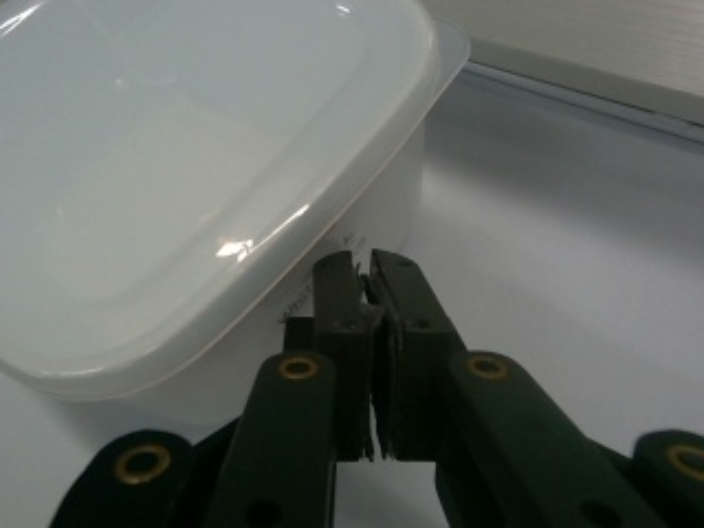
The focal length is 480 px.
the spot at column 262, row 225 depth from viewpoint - 8.5 centimetres
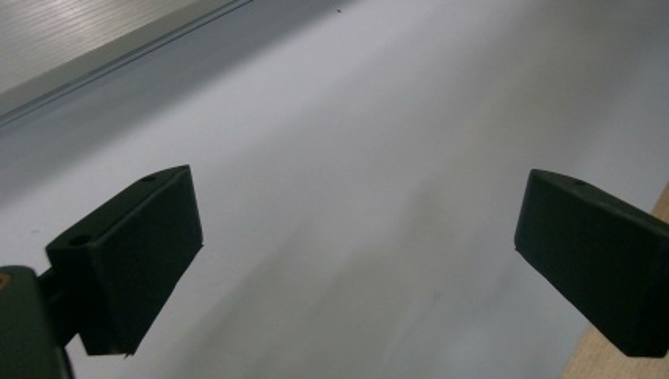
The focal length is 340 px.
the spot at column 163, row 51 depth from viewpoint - 19.2 centimetres
